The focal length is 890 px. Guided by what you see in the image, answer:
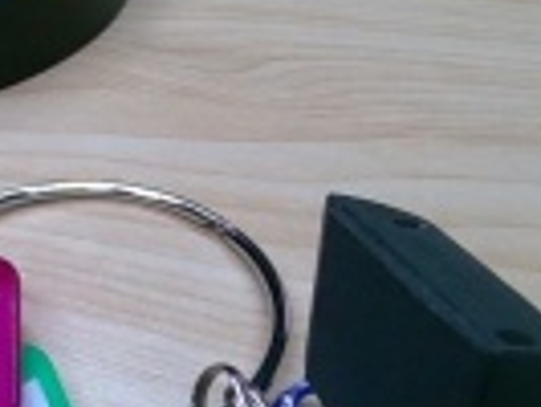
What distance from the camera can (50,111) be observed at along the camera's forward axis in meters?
0.244

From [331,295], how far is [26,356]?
0.284 ft

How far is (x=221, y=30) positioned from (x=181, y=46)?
0.048 feet

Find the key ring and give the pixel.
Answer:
[103,221]

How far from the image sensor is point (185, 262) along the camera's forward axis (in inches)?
7.94

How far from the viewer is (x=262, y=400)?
0.533 ft

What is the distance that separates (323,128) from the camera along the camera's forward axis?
0.242 metres

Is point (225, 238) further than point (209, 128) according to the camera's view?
No

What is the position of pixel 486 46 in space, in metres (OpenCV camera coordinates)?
(0.058, -0.044, 0.272)

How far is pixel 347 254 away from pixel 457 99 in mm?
161

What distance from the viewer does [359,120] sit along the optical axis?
24.5 cm

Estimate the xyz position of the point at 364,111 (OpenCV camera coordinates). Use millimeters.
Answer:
(23, -24, 247)

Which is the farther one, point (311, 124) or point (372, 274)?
point (311, 124)

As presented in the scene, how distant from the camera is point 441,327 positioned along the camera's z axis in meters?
0.084

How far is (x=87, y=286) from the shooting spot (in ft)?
0.640

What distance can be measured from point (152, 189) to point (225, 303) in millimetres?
39

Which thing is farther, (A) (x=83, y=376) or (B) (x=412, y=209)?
(B) (x=412, y=209)

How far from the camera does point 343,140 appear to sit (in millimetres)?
238
